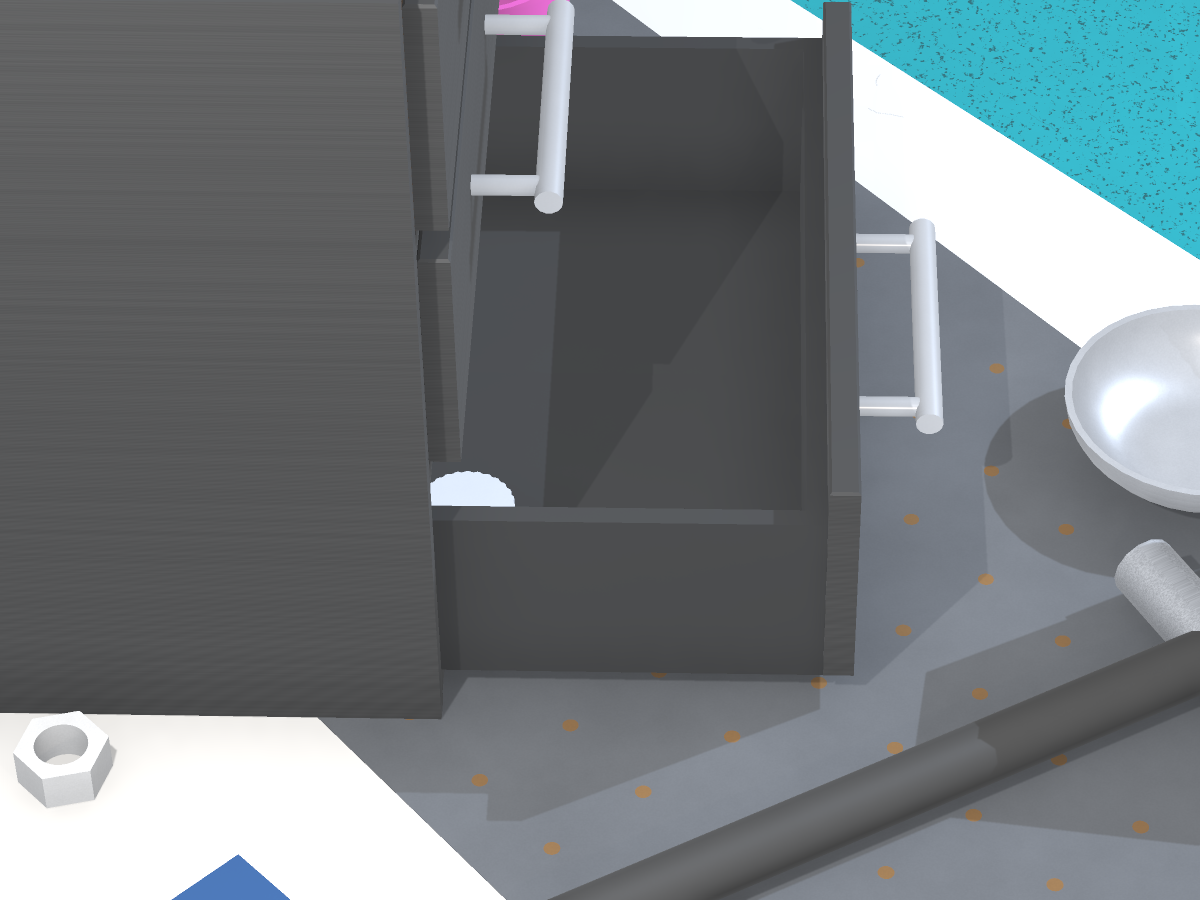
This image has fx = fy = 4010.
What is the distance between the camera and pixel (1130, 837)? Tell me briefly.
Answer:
I'd say 1.52 metres.
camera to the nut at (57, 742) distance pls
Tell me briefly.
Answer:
I'd estimate 1.56 metres.
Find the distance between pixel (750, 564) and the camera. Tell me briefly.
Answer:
The camera is 1.53 metres from pixel (750, 564).
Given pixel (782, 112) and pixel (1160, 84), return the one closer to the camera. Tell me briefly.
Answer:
Pixel (782, 112), by the look of it.
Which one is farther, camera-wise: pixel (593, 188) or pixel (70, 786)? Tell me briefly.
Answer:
pixel (593, 188)
